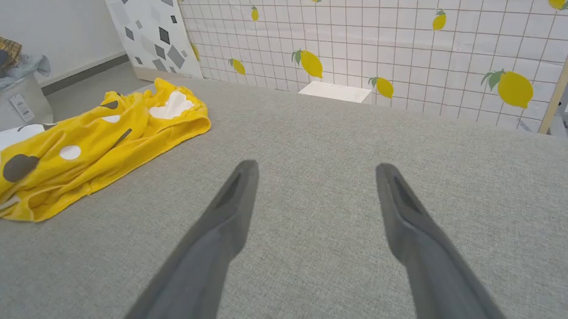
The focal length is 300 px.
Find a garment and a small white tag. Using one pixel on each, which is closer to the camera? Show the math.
Garment: pixel (31, 167), depth ≈ 27.7 cm
Small white tag: pixel (18, 102), depth ≈ 113.4 cm
Compare the depths: 27.7 < 113.4
Closer: garment
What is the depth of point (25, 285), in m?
0.23
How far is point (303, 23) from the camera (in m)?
0.93
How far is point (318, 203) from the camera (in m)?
0.26
